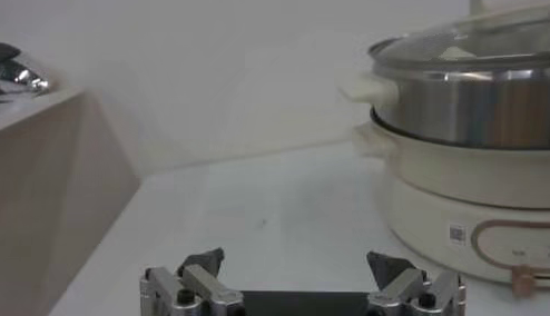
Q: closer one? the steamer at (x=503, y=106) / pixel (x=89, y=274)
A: the steamer at (x=503, y=106)
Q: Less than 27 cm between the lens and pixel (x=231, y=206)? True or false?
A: false
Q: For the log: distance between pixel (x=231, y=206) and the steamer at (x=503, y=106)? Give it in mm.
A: 418 mm
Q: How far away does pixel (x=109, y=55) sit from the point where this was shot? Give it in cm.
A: 71.4 cm
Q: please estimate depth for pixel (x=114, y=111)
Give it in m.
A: 0.757 m
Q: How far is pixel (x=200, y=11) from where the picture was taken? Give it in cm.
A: 68.2 cm
